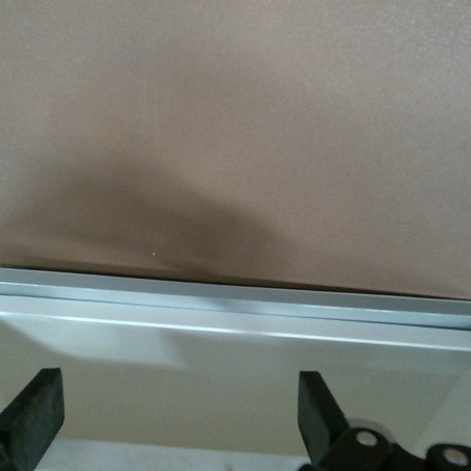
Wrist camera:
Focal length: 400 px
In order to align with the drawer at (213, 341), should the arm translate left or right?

Confirmed: right.

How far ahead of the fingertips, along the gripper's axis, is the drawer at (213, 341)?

2.3 centimeters more.

